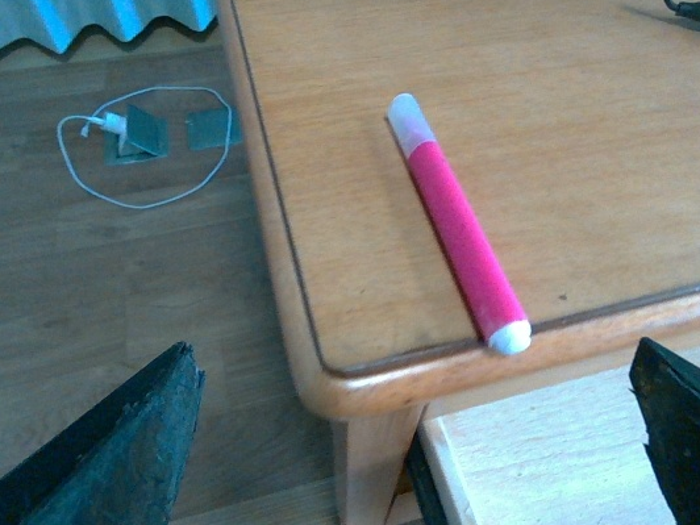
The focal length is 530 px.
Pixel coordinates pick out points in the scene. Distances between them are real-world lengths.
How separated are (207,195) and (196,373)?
0.884m

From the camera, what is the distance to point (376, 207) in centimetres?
22.8

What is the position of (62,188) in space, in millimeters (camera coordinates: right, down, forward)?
(-519, -133, 948)

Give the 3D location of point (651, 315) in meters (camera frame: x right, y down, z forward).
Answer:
(0.116, 0.020, 0.200)

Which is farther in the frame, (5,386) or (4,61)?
(4,61)

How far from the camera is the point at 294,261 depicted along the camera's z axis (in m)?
0.213

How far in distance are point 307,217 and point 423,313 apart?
0.065 m

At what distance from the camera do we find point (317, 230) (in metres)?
0.219

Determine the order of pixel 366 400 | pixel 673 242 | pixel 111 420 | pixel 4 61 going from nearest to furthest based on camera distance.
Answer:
pixel 111 420, pixel 366 400, pixel 673 242, pixel 4 61

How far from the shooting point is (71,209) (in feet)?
3.015

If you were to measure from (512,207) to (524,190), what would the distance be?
0.013 m

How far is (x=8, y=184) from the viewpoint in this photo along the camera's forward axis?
0.950 metres

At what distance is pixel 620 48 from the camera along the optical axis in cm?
31.5

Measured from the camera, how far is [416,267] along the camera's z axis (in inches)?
8.20

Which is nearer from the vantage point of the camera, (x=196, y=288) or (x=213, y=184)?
(x=196, y=288)

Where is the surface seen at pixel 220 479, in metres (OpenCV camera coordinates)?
(-0.161, 0.270, 0.653)

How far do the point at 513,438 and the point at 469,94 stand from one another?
242 mm

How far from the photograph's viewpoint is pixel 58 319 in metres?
0.790

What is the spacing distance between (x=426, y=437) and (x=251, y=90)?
8.48 inches

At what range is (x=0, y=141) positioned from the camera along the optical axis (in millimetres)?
1015

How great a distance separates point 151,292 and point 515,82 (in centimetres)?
68.1

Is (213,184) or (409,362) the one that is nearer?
(409,362)

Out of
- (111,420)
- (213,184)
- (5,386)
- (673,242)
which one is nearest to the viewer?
(111,420)
